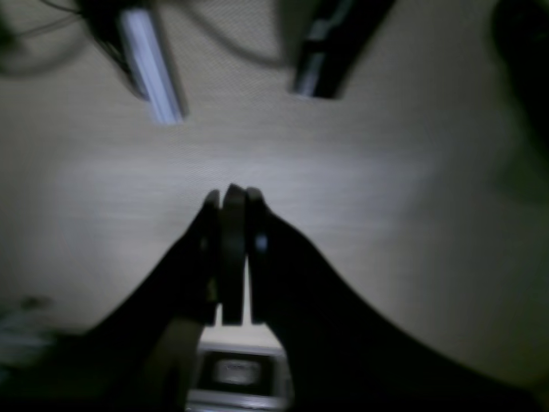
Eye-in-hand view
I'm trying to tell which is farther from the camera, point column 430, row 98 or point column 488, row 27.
point column 430, row 98
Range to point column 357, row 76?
about 66.2 centimeters
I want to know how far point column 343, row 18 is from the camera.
about 58.9 centimeters
